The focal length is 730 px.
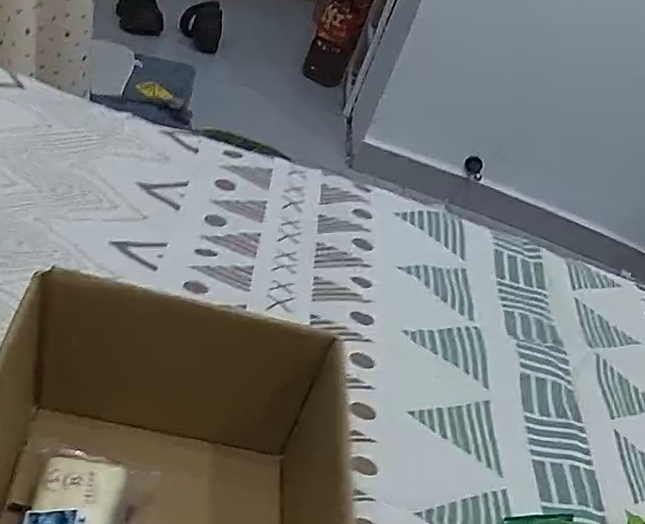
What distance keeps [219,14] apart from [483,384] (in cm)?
169.2

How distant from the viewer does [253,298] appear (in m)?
0.530

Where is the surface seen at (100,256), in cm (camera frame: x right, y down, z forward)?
(-16.1, -0.7, 51.7)

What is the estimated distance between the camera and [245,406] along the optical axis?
382 mm

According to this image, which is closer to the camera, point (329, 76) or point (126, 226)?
point (126, 226)

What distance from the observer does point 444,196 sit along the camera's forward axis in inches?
68.35

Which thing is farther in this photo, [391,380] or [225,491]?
[391,380]

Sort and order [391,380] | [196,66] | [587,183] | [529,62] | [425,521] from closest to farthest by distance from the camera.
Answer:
[425,521]
[391,380]
[529,62]
[587,183]
[196,66]

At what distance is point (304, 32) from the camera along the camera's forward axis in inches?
91.38

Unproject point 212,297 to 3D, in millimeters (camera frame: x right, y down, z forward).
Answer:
(-78, 25, 520)

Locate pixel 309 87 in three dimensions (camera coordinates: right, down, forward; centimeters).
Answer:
(-2.8, -48.8, 199.5)

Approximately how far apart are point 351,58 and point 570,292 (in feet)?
4.747

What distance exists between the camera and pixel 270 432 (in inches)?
15.44

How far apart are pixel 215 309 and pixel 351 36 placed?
5.696ft

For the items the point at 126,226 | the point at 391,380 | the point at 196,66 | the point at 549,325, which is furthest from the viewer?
the point at 196,66

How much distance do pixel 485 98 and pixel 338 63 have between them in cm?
52.5

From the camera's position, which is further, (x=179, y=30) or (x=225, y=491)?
(x=179, y=30)

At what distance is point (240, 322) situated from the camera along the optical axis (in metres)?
0.352

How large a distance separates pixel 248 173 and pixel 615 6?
117.4 cm

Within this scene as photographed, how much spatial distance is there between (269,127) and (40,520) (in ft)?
4.986

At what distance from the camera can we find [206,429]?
39.0 centimetres

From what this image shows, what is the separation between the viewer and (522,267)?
68.7 centimetres

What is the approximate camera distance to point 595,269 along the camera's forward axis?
73.1 cm
